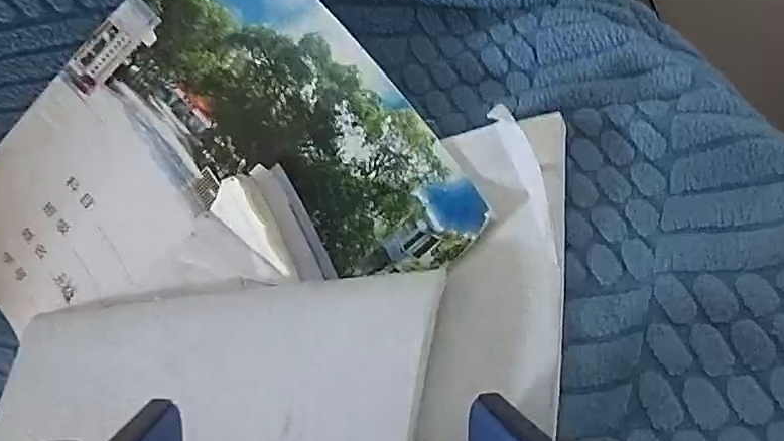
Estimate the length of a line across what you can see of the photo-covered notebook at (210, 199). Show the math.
Physical span ~ 12.5 cm
Endpoints: (105, 299), (365, 54)
Span in the image = sqrt((365 - 105)**2 + (299 - 54)**2) = 357 px
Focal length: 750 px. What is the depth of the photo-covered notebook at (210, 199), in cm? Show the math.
Depth = focal length * physical span / span in the image = 750 * 12.5 / 357 = 26.3 cm
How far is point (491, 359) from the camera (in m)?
0.158
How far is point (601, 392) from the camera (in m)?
0.138
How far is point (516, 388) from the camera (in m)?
0.150
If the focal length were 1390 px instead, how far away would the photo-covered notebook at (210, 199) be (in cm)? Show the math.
Depth = focal length * physical span / span in the image = 1390 * 12.5 / 357 = 48.7 cm
